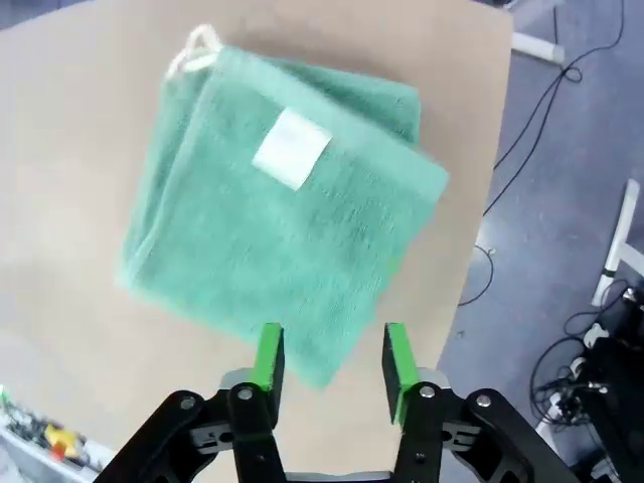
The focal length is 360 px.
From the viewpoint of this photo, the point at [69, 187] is 11.3in away.
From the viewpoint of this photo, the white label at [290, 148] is 7.4in away.
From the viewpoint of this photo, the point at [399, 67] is 8.7in away.
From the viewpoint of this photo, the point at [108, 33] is 9.1in away.
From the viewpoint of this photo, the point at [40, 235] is 12.4in away.
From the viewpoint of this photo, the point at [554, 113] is 38.0in away.
